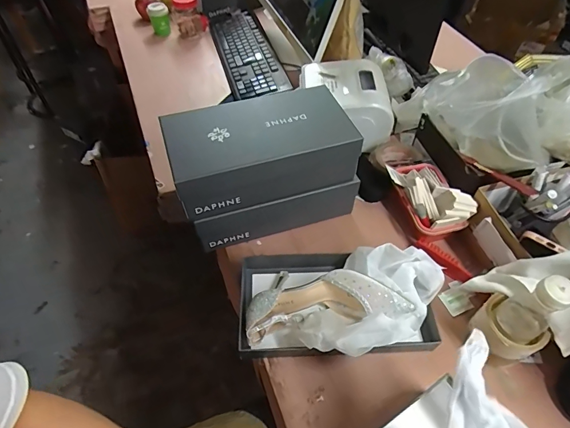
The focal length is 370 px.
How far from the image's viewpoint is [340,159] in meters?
0.616

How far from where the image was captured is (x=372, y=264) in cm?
58.2

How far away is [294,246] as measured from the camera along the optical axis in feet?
2.437

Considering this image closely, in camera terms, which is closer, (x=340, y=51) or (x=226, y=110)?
(x=226, y=110)

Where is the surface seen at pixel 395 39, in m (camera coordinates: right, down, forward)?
(0.285, -0.447, 0.968)

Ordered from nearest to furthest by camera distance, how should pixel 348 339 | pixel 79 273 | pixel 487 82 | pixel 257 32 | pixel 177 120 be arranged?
pixel 348 339 → pixel 177 120 → pixel 487 82 → pixel 257 32 → pixel 79 273

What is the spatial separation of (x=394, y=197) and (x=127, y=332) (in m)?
0.991

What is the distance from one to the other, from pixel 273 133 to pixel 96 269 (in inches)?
45.37

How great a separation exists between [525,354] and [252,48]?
0.951m

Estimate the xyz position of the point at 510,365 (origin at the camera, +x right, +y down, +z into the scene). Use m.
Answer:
(0.341, 0.229, 0.542)

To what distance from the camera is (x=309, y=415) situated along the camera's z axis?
509mm

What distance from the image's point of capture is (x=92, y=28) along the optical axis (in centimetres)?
128.6

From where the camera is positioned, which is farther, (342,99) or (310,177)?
(342,99)

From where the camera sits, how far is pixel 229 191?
1.923 ft

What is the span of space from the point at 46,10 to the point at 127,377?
5.289ft

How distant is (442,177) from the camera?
0.737 meters

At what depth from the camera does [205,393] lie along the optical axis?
1253mm

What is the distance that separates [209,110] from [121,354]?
3.224 ft

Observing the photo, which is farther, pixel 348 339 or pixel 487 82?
pixel 487 82

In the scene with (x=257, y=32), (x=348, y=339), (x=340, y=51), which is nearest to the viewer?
(x=348, y=339)

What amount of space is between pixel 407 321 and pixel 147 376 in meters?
1.020

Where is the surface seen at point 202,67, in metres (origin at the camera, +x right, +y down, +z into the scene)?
(-0.250, -0.442, 1.159)

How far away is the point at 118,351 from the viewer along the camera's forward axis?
1.238 meters
